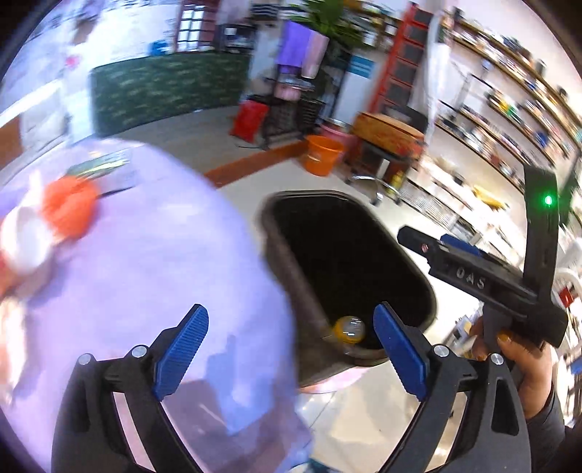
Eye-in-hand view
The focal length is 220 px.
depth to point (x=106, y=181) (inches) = 9
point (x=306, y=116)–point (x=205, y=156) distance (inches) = 42
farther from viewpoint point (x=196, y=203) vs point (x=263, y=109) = point (x=263, y=109)
